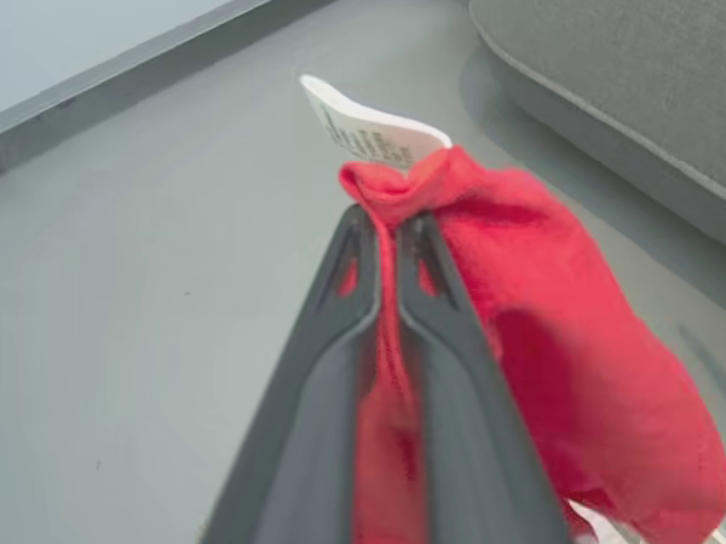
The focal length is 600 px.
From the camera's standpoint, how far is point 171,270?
511 mm

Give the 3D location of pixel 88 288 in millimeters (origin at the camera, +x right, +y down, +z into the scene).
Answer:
(-231, 13, 502)

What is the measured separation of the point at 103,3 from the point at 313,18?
0.863 ft

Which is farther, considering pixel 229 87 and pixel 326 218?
pixel 229 87

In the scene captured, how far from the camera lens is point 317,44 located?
0.652 meters

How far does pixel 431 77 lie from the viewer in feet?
2.047

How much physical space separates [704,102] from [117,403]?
18.34 inches

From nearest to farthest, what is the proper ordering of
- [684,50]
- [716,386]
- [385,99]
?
1. [684,50]
2. [716,386]
3. [385,99]

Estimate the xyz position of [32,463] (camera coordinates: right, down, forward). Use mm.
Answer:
(-235, 136, 435)

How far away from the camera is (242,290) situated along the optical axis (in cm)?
50.1

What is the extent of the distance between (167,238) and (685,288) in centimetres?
45.0

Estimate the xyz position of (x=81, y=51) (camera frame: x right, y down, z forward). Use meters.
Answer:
(-0.255, -0.199, 0.509)

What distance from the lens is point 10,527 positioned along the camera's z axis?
416 millimetres

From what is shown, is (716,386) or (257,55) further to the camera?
(257,55)

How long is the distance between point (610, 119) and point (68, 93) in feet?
1.564

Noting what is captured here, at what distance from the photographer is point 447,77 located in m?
0.623

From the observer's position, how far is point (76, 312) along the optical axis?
1.612 ft

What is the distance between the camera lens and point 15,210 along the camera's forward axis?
0.542 metres

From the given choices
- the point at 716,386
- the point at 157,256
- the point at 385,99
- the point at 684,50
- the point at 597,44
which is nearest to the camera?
the point at 684,50

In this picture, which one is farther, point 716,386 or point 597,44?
point 716,386

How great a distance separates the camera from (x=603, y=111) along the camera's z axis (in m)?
0.440

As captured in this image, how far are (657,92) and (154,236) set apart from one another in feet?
1.390

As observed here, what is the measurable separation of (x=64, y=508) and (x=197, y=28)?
0.438 metres
